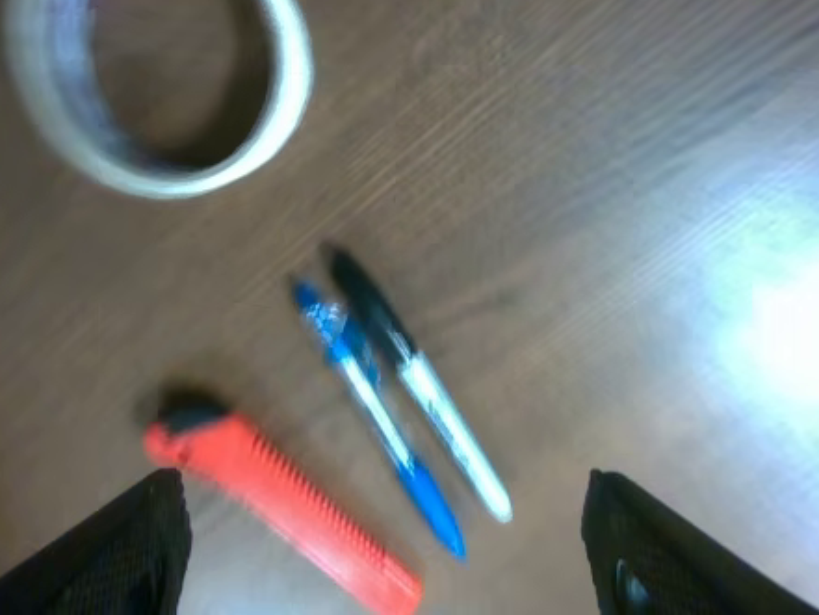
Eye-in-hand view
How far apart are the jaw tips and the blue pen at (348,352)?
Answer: 14.9 cm
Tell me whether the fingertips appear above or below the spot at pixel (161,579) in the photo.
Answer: above
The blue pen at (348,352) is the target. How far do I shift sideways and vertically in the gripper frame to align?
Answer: left: 1.8 cm, down: 5.7 cm
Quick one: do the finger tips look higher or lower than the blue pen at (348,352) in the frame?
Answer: lower
